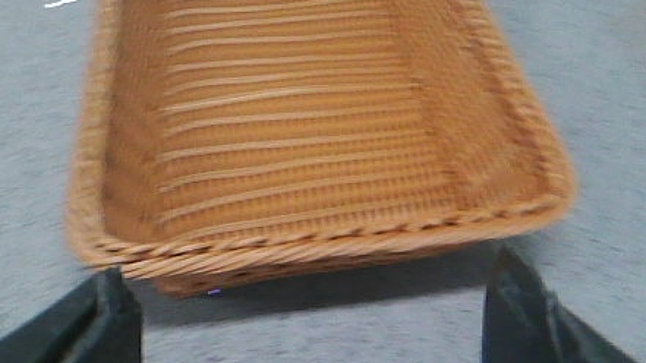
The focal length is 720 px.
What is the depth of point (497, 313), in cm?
10.9
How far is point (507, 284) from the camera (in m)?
0.107
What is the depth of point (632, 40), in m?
0.547
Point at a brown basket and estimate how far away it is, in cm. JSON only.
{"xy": [309, 101], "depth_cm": 47.0}
